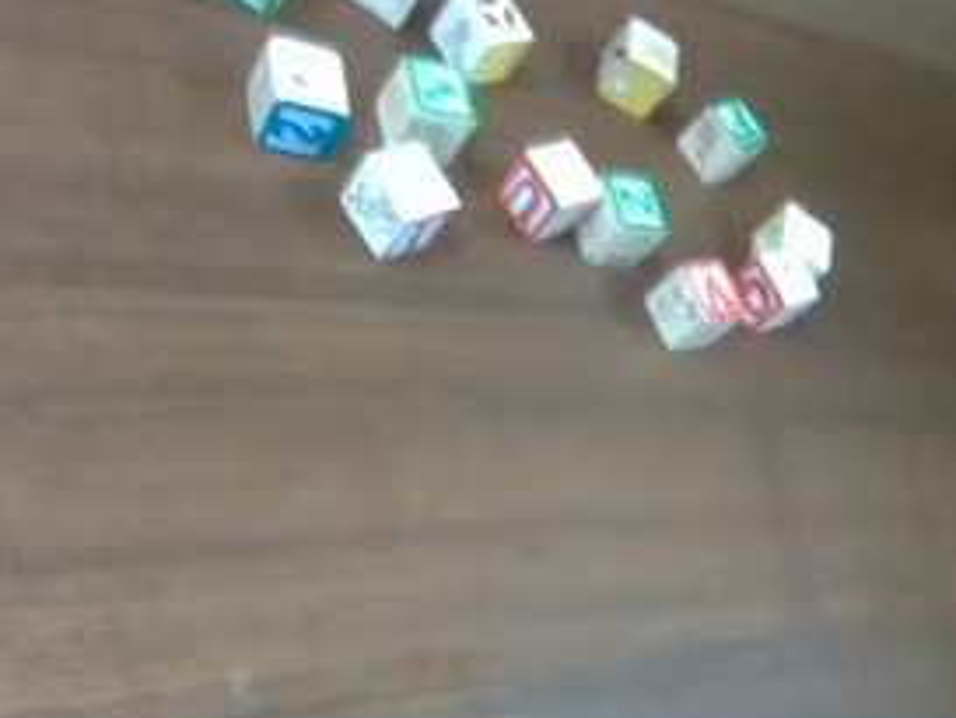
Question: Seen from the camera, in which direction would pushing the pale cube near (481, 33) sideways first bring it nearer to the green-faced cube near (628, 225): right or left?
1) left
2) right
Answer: 2

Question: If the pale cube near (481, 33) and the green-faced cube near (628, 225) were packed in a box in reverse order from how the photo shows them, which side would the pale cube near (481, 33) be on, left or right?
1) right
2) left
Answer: 1

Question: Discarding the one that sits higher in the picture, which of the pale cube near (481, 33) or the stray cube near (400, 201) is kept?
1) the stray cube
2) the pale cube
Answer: 1

